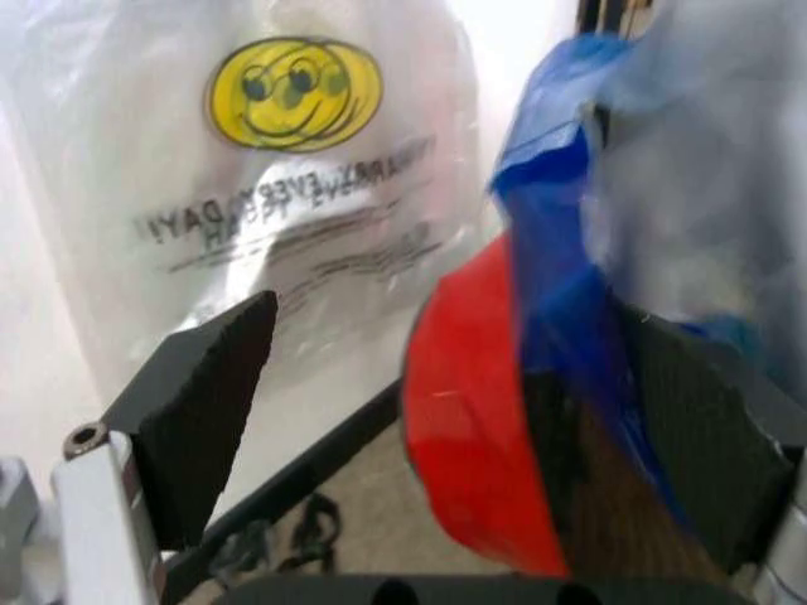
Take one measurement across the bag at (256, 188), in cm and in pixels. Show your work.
True size ≈ 34.7 cm
Endpoints: (35, 201), (474, 176)
Size in pixels = √((474 - 35)² + (201 - 176)²) = 440 px
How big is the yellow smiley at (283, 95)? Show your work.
True size ≈ 13.0 cm
Endpoints: (211, 95), (381, 95)
Size in pixels = 381 - 211 = 170 px
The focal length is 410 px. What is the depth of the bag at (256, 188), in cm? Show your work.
Distance from the camera = focal length · true size / size in pixels = 410 · 34.7 / 440 = 32.3 cm
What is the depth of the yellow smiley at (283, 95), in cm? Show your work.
Distance from the camera = focal length · true size / size in pixels = 410 · 13.0 / 170 = 31.4 cm
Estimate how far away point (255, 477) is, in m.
0.456
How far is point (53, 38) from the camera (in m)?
0.222
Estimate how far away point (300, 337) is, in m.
0.371
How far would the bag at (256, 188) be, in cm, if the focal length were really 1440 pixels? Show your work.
Distance from the camera = focal length · true size / size in pixels = 1440 · 34.7 / 440 = 113.6 cm
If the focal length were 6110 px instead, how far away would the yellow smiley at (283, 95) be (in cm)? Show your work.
Distance from the camera = focal length · true size / size in pixels = 6110 · 13.0 / 170 = 467.2 cm
